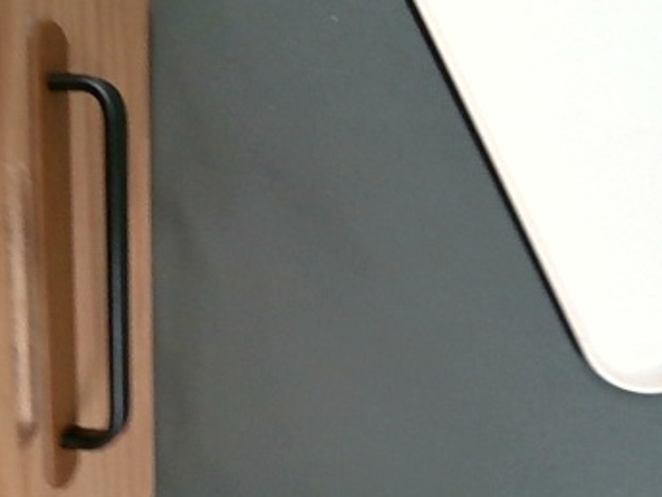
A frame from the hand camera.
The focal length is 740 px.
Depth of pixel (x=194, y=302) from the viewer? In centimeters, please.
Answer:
45.3
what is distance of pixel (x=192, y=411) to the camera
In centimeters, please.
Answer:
46.4
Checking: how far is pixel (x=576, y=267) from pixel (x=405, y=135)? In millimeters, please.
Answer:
117
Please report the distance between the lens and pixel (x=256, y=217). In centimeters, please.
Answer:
44.0
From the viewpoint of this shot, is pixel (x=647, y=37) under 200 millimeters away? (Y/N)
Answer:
N
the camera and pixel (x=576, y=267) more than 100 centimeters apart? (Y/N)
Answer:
N
